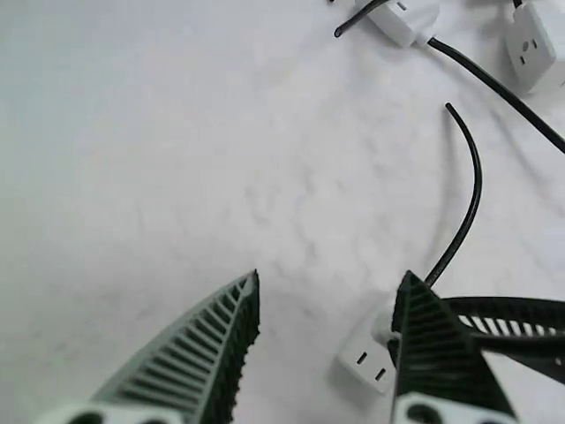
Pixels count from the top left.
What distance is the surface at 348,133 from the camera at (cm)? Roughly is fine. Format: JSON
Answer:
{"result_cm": 23}
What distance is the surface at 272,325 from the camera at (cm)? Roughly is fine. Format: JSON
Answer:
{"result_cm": 22}
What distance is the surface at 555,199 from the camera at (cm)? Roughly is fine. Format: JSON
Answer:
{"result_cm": 22}
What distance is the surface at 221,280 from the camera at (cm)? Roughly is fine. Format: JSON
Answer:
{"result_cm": 22}
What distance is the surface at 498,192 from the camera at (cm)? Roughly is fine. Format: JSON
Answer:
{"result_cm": 22}
